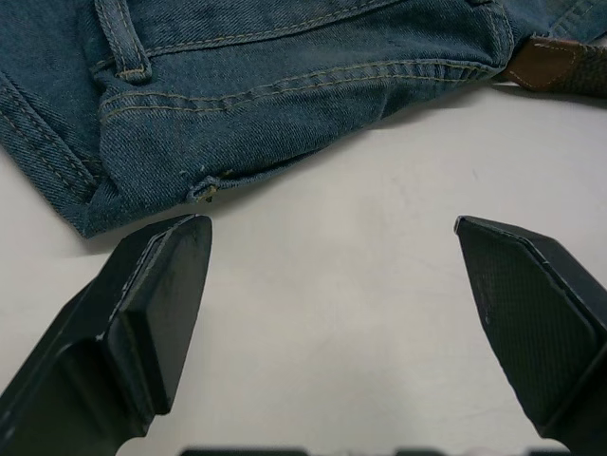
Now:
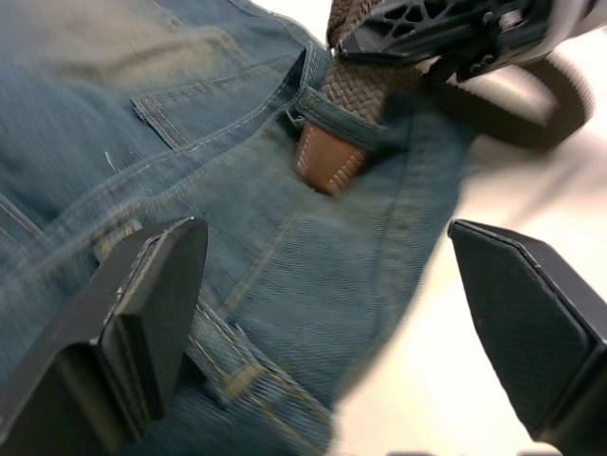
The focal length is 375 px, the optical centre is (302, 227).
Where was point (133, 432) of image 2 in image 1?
on the gripper
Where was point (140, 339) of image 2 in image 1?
on the gripper
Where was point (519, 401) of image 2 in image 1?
on the gripper
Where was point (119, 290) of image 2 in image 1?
on the gripper
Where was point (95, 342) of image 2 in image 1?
on the gripper
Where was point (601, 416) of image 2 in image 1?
on the gripper
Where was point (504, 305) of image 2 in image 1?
on the gripper
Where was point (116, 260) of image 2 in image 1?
on the gripper
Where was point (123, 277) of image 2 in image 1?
on the gripper
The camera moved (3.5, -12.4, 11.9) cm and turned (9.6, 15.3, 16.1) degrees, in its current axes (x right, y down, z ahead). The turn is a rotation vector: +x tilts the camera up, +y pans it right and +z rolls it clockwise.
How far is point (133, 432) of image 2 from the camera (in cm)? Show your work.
Match in image 1: it moves with the camera, so can't triangulate
Depth ~ 6.5 cm
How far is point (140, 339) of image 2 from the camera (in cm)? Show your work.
Match in image 1: it moves with the camera, so can't triangulate
Depth ~ 6.3 cm
